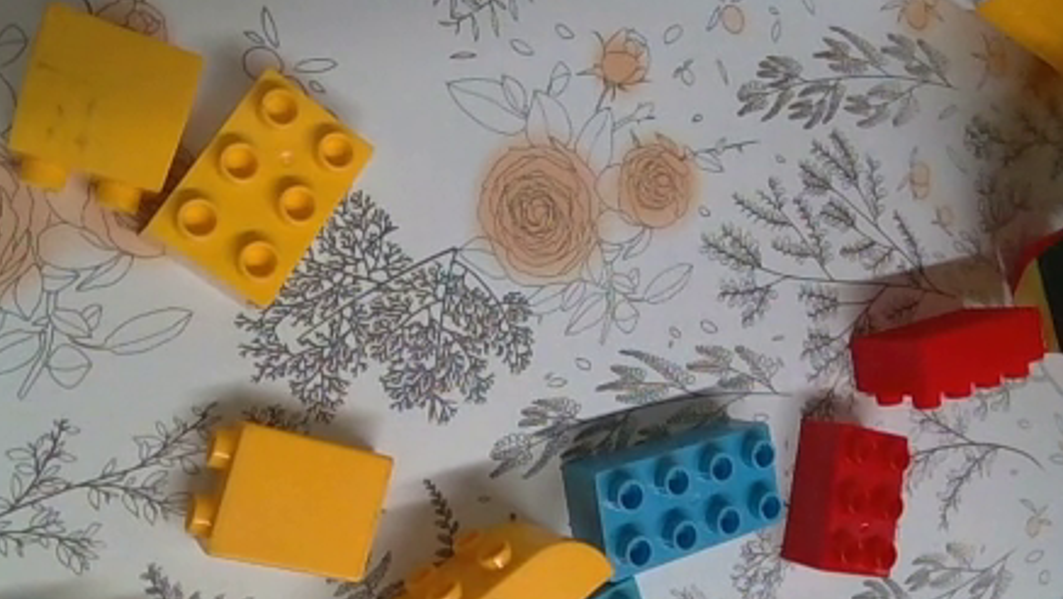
The longest measurement of the blue lego at <675, 497> is around 7 centimeters.
In reality, the blue lego at <675, 497> is 3 centimeters wide.
Along the camera's viewing axis, the blue lego at <675, 497> is 27 centimeters out.
